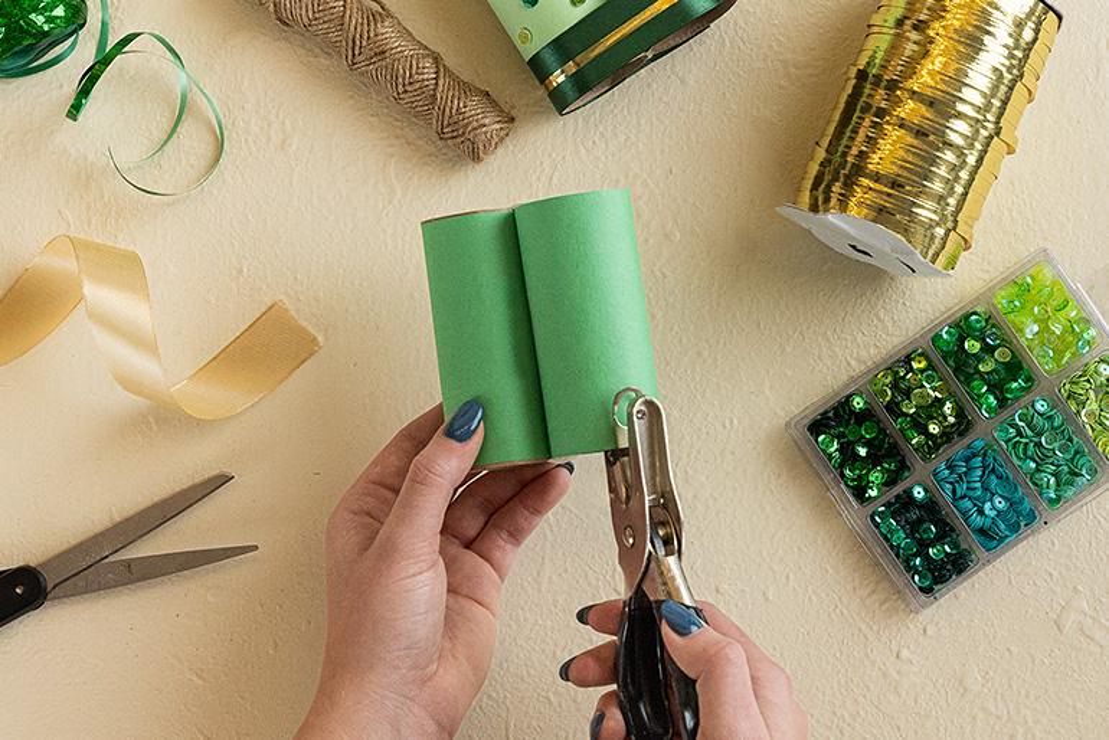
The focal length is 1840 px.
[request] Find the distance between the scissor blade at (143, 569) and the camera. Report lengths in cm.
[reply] 80 cm, roughly.
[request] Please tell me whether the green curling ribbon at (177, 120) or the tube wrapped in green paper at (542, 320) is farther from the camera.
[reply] That's the green curling ribbon.
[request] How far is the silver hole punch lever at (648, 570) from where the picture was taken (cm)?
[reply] 69 cm, roughly.
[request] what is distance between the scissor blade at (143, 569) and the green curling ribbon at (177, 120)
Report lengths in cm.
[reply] Around 20 cm, point to point.
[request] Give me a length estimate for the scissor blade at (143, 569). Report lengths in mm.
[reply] I'd guess 92 mm.
